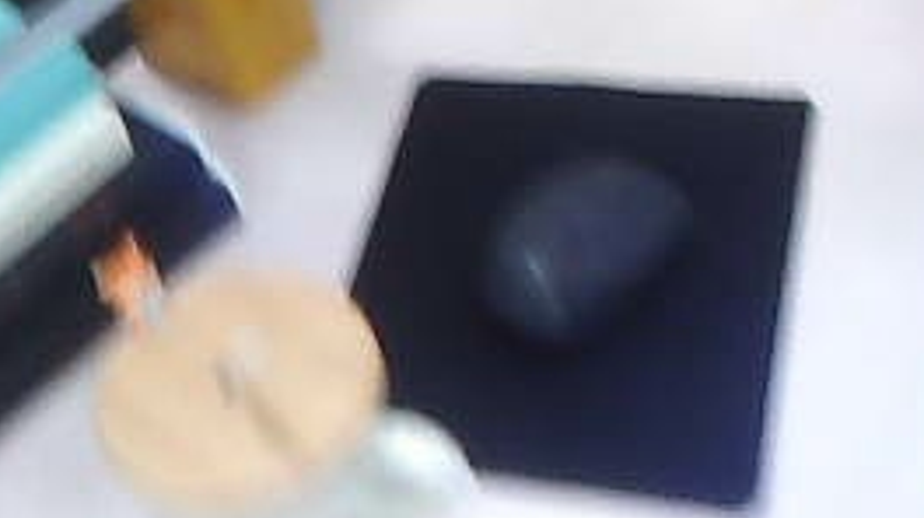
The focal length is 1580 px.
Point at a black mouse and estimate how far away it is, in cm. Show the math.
Pixel: (582, 232)
Opposite edges: (519, 187), (628, 296)
Size in pixels = √((628 - 519)² + (296 - 187)²) = 154 px
True size ≈ 6.6 cm
Distance = focal length × true size / size in pixels = 1580 × 6.6 / 154 = 67.7 cm
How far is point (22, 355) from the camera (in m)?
0.662
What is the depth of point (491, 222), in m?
0.690
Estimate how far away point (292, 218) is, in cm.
71.6
